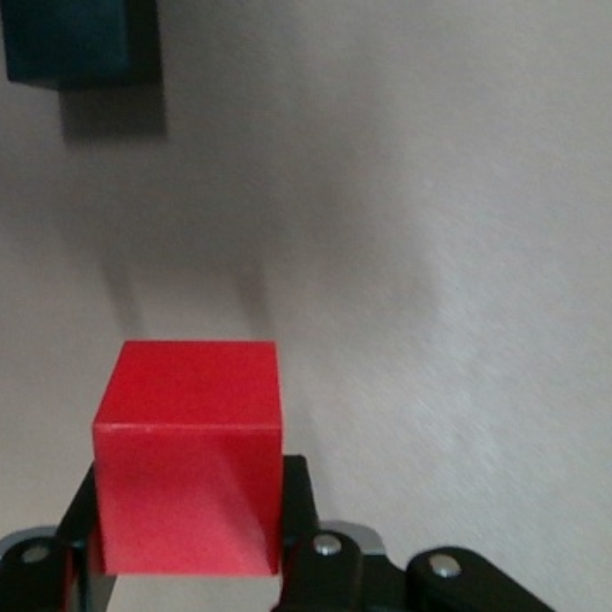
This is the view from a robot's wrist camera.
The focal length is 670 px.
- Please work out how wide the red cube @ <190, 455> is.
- Close to 34 mm.
